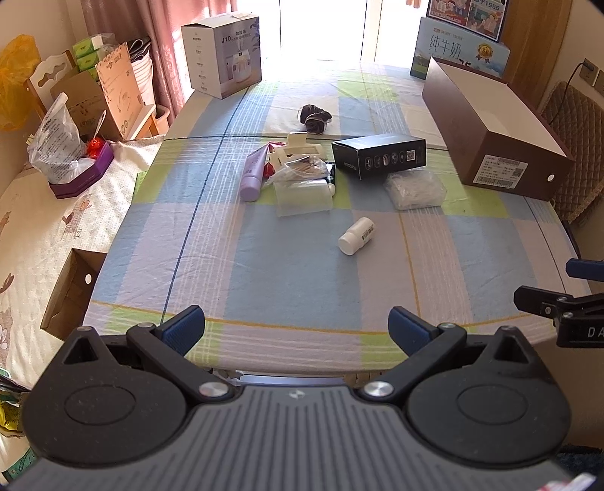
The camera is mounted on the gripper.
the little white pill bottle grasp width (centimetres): 2.8
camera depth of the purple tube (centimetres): 38.0
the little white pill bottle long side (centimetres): 5.3
